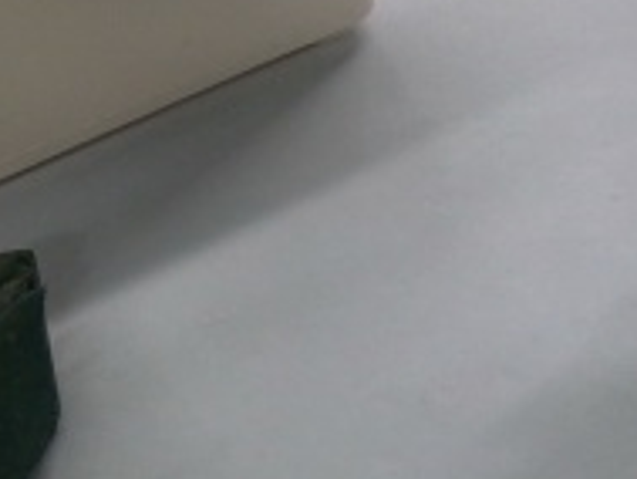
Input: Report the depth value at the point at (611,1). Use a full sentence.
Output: From the viewpoint of this photo, the point at (611,1) is 127mm away.
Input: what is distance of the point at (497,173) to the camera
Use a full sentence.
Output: The point at (497,173) lies at roughly 111mm from the camera.
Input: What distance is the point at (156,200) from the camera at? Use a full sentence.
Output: The point at (156,200) lies at roughly 110mm from the camera.
